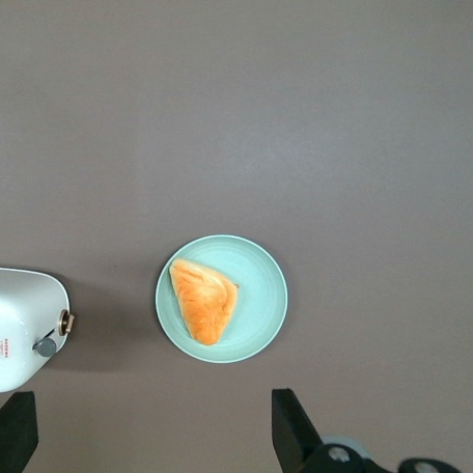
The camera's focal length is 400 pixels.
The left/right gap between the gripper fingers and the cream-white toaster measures 20 centimeters to the left.
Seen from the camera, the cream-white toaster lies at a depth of 50 centimeters.
